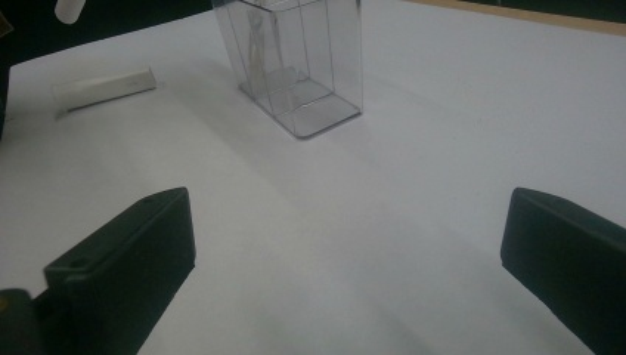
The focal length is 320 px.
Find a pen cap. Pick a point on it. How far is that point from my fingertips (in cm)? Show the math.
Where the fingertips would meet: at (338, 196), depth: about 11.2 cm
Pen cap: at (102, 89), depth: about 31.7 cm
Forward = object depth - fingertip depth = 31.7 - 11.2 = 20.5 cm
Right of the fingertips: about -21.8 cm
Down from the fingertips: about -9.4 cm
Straight-line distance = sqrt(forward^2 + right^2 + down^2) = sqrt(20.5^2 + (-21.8)^2 + (-9.4)^2) = 31.4 cm
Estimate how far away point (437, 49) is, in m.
0.326
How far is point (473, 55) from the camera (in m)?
0.305
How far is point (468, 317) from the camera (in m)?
0.127
